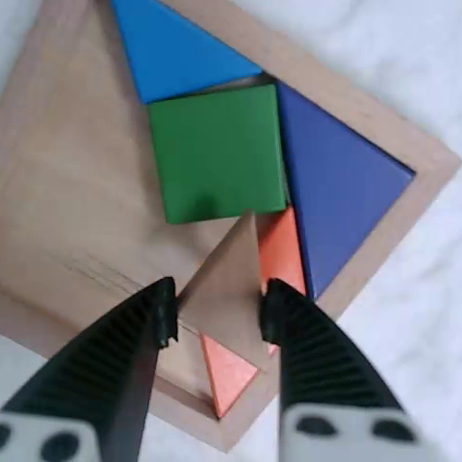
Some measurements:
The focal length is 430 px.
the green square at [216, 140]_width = 33 mm
